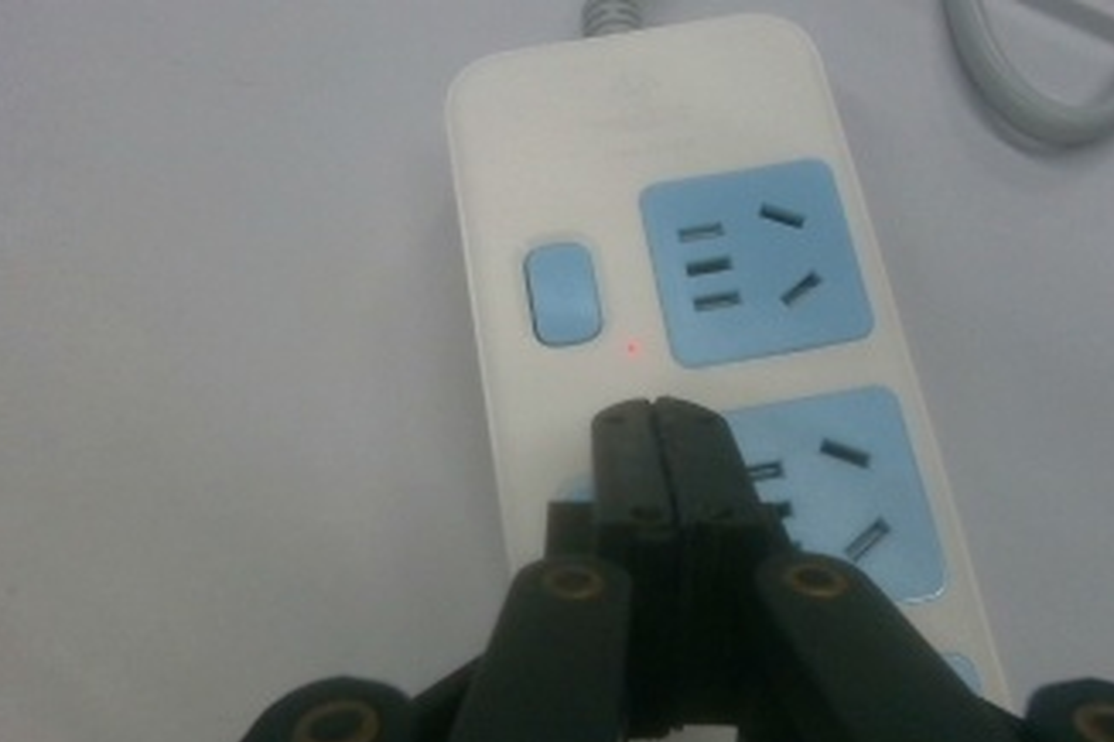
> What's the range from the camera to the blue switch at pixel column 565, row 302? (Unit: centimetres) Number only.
12.5
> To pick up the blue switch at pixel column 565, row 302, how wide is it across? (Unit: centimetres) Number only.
1.1
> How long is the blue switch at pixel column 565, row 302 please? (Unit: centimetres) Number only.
1.8
